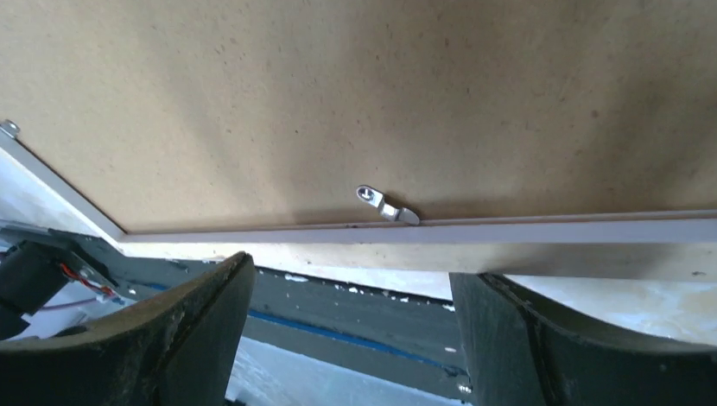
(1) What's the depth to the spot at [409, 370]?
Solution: 24.7 centimetres
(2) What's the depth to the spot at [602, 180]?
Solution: 9.3 centimetres
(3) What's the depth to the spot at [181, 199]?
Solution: 19.4 centimetres
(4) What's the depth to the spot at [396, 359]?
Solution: 24.3 centimetres
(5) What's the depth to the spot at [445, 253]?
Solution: 12.5 centimetres
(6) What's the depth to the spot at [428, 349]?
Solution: 21.4 centimetres
